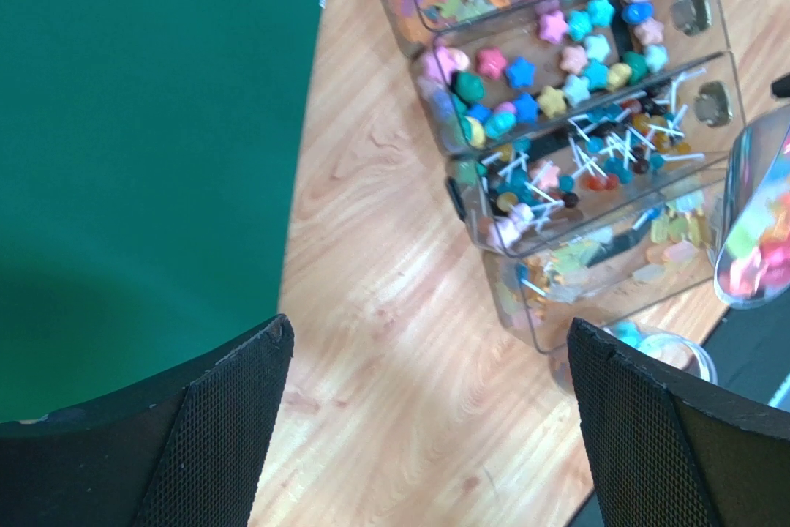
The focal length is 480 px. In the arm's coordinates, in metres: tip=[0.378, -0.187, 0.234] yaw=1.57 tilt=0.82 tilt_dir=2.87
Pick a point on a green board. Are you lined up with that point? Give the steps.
Green board: pixel (133, 97)
Going straight down, the gripper lands at: (350, 265)
Error right in the picture ≈ -0.136 m
Error up in the picture ≈ 0.109 m
Picture right, in the arm's axes = (cos(yaw), sin(yaw)) = (cos(1.57), sin(1.57)) = (0.001, 1.000)
Picture up, in the arm's axes = (-sin(yaw), cos(yaw)) = (-1.000, 0.001)
Move = error right × picture right + error up × picture up = -0.136 × (0.001, 1.000) + 0.109 × (-1.000, 0.001) = (-0.109, -0.136) m
Goal = tip + move = (0.378, -0.187) + (-0.109, -0.136) = (0.269, -0.323) m
Length of the move = √((-0.109)² + (-0.136)²) = 0.174 m
Lined up (within 0.02 m)? 0.174 ≥ 0.02, so no
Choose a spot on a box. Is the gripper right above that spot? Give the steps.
Box: pixel (637, 258)
Going straight down, the gripper lands at: (350, 265)
Error right in the picture ≈ 0.267 m
Error up in the picture ≈ 0.001 m
Picture right, in the arm's axes = (cos(yaw), sin(yaw)) = (cos(1.57), sin(1.57)) = (0.001, 1.000)
Picture up, in the arm's axes = (-sin(yaw), cos(yaw)) = (-1.000, 0.001)
Move = error right × picture right + error up × picture up = 0.267 × (0.001, 1.000) + 0.001 × (-1.000, 0.001) = (-0.001, 0.267) m
Goal = tip + move = (0.378, -0.187) + (-0.001, 0.267) = (0.377, 0.080) m
Length of the move = √((-0.001)² + 0.267²) = 0.267 m
Lined up (within 0.02 m)? 0.267 ≥ 0.02, so no
